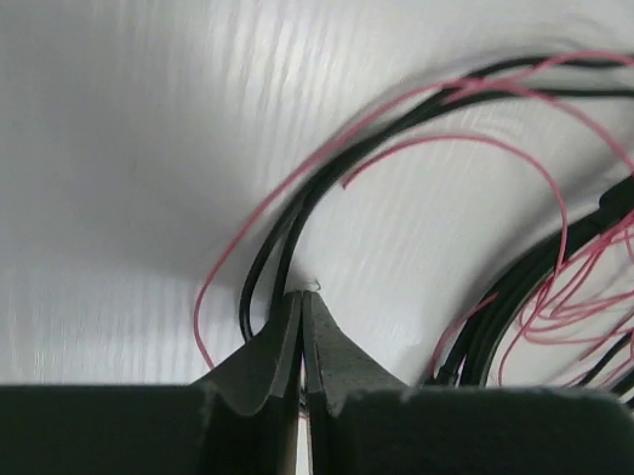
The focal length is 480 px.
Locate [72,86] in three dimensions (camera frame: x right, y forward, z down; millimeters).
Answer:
(-54, 103, -33)

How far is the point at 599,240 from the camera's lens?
17.4 cm

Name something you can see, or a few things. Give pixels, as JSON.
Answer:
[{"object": "cables", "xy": [521, 299]}]

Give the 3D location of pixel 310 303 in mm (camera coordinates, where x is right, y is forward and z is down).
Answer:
(-2, 129, 18)

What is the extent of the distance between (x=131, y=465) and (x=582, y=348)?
23.3 cm

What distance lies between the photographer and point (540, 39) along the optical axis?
0.136 meters

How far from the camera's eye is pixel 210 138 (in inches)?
4.65

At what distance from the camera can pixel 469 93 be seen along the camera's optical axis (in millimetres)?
134

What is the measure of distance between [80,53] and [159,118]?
2.1cm

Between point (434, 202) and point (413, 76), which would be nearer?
point (413, 76)

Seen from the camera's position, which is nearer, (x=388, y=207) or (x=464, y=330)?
(x=388, y=207)

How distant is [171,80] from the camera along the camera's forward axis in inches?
4.29

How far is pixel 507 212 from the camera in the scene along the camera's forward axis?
6.44 inches

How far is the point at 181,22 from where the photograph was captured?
4.10 inches

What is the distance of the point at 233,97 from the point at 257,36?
15 millimetres

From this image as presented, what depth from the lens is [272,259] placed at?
0.141 meters

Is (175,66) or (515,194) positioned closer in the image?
(175,66)

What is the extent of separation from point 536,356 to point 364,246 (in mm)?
113
